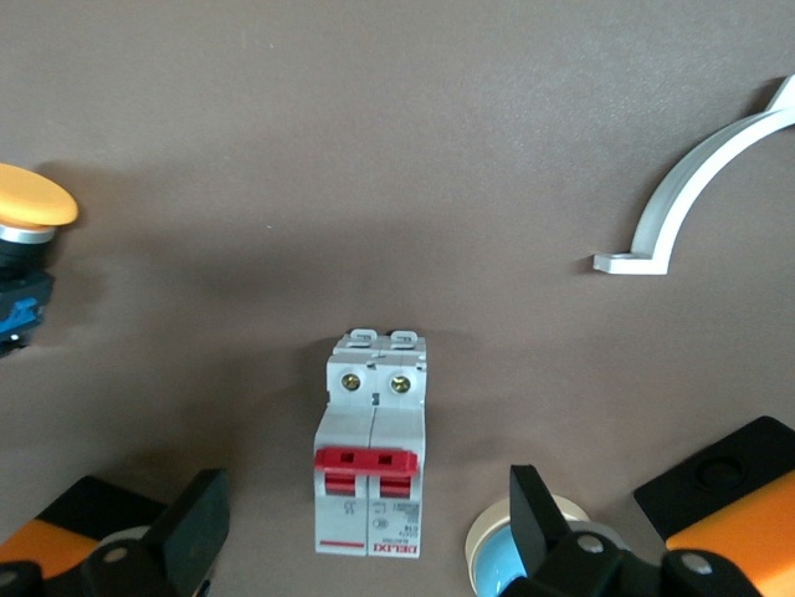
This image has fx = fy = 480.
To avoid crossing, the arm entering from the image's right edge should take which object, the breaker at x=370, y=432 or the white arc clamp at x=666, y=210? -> The white arc clamp.
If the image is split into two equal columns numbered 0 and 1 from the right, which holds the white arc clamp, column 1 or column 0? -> Column 0.
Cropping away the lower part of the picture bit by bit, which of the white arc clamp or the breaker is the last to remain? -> The white arc clamp.
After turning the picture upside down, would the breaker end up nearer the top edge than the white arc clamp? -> Yes.
